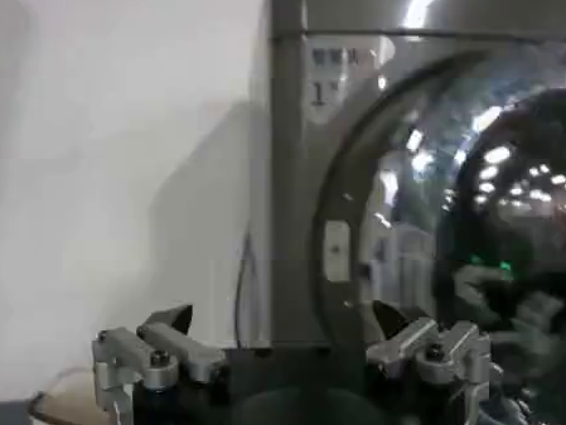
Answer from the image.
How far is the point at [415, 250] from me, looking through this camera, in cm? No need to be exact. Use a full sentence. From where the picture was taken, the point at [415, 250] is about 56 cm away.
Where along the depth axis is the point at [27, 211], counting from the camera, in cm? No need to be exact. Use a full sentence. Looking through the camera, the point at [27, 211] is about 135 cm away.
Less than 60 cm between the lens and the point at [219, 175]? no
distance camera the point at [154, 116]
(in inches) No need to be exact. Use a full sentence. Seen from the camera, the point at [154, 116] lies at a depth of 56 in.
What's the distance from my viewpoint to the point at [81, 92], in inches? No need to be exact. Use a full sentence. The point at [81, 92] has a depth from the camera of 55 in.
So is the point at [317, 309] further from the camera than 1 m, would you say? no
